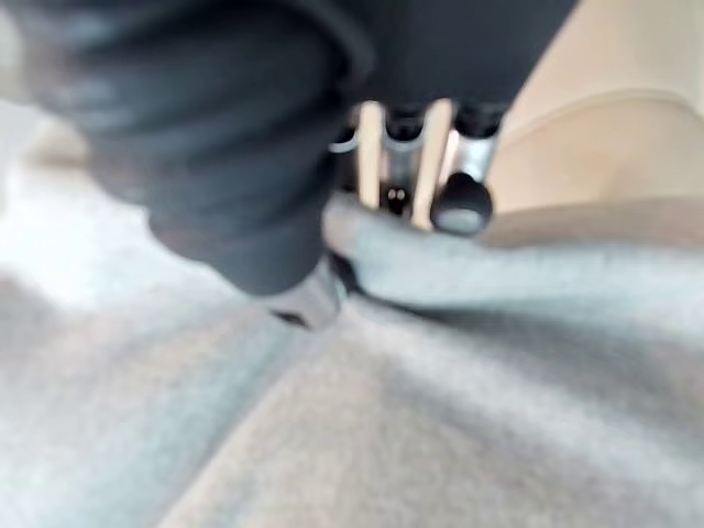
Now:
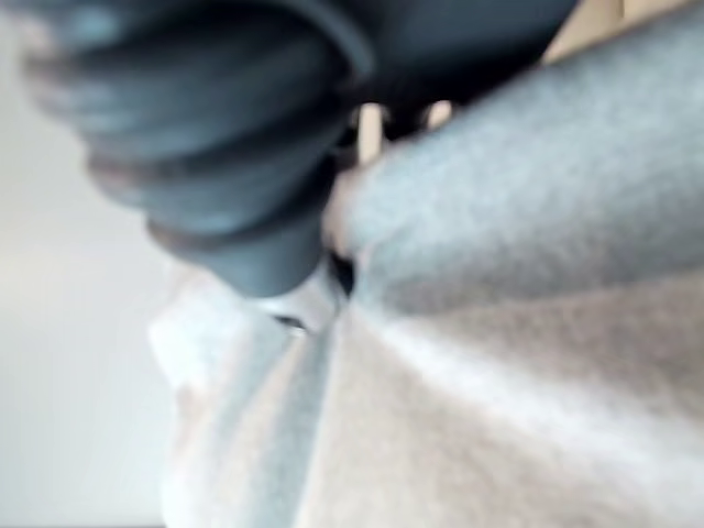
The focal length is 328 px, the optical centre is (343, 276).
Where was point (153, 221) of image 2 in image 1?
on the gripper
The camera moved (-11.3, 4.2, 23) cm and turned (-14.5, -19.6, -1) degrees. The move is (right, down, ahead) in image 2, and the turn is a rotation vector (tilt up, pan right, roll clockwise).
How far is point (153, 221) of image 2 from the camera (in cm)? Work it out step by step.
Same point in image 1: it moves with the camera, so can't triangulate
Estimated depth ≈ 6.3 cm
